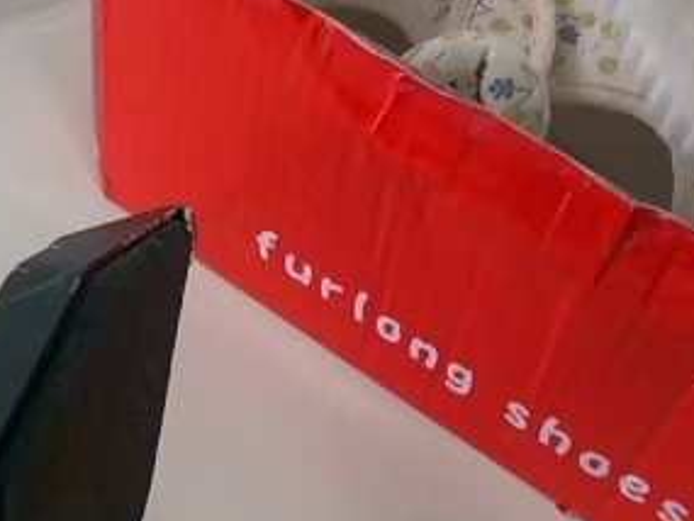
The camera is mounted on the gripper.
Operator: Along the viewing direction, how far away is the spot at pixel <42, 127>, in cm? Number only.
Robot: 25
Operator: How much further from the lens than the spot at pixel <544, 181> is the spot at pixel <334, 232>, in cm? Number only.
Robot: 4
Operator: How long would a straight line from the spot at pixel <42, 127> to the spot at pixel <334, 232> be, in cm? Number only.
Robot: 10
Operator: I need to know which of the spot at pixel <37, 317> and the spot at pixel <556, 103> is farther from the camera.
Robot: spot at pixel <556, 103>
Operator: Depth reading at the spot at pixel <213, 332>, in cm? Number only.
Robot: 21
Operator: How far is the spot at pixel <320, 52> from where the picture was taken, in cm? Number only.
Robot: 16
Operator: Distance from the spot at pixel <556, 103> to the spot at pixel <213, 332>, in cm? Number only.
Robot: 9
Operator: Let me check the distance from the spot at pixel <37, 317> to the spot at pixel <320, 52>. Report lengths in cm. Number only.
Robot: 10
